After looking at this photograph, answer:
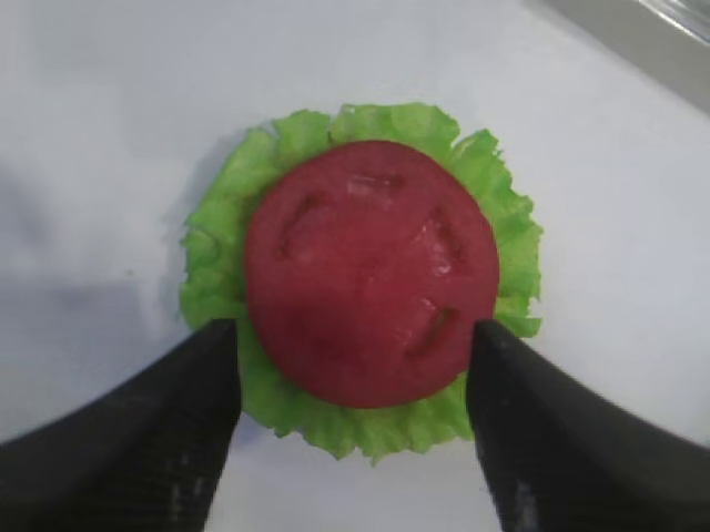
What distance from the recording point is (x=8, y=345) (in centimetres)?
18.4

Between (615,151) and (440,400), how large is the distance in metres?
0.112

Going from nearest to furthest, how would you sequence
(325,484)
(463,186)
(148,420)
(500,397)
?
(148,420)
(500,397)
(463,186)
(325,484)

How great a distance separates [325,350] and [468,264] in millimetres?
52

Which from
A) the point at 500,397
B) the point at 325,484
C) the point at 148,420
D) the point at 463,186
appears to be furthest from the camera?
the point at 325,484

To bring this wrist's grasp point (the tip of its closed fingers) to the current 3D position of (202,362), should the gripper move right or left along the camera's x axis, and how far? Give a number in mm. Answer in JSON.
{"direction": "left", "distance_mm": 27}

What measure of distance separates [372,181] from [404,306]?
40 millimetres

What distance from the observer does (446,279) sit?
0.170 meters

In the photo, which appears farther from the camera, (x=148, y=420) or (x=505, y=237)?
(x=505, y=237)

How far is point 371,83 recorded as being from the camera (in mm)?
188

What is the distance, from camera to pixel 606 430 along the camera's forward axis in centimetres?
7.3

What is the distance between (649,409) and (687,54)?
13.2 cm

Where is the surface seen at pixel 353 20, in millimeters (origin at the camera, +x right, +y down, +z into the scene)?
(-2, -78, 185)

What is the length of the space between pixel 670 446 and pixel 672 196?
16.5 cm

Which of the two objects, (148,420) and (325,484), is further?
(325,484)

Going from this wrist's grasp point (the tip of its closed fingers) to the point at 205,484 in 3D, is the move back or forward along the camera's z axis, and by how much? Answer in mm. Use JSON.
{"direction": "back", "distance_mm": 22}

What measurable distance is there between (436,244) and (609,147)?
0.084 m

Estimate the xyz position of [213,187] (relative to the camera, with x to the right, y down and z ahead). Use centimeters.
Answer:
(-4.4, -1.9, 16.6)

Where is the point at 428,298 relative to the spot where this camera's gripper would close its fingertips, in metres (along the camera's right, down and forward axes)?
(0.023, -0.010, 0.048)

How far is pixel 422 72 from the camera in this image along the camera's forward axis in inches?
7.49

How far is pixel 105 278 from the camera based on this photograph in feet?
0.606

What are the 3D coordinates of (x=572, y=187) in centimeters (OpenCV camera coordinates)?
(7.9, -2.3, 20.1)

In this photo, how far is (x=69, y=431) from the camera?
0.072 m

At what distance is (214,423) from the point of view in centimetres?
10.4

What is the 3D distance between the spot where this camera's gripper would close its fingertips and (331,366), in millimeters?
48

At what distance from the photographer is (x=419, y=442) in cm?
18.4

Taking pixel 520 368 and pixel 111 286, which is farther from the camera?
pixel 111 286
